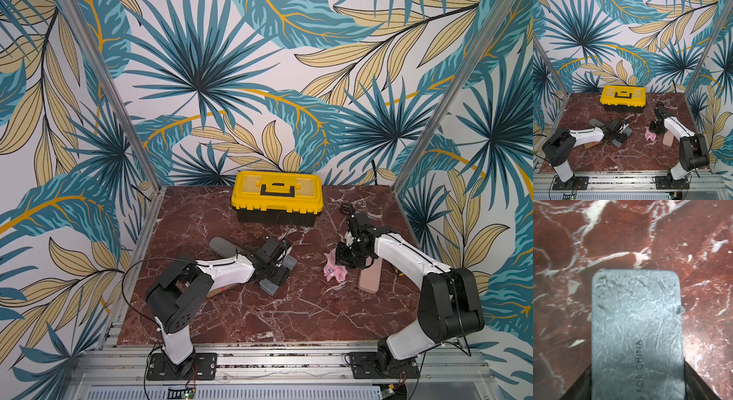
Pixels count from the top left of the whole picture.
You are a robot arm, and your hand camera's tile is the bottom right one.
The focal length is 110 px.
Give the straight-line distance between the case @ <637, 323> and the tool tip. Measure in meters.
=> about 0.041 m
